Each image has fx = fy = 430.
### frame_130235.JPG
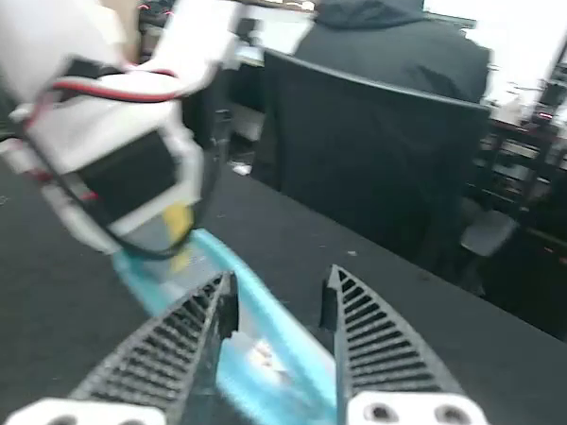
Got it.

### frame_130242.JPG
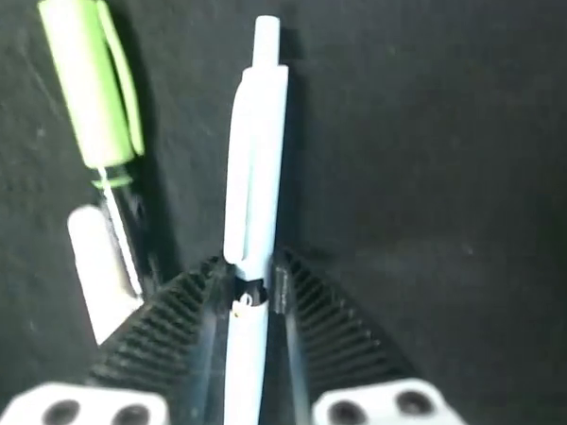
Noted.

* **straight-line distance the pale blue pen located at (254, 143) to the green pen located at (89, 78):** 5 centimetres
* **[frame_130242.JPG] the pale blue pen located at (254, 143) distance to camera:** 11 centimetres
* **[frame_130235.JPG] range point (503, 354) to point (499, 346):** 1 centimetre
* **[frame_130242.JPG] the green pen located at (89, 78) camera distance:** 11 centimetres
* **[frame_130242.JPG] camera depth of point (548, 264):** 13 centimetres
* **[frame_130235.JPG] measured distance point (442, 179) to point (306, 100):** 26 centimetres
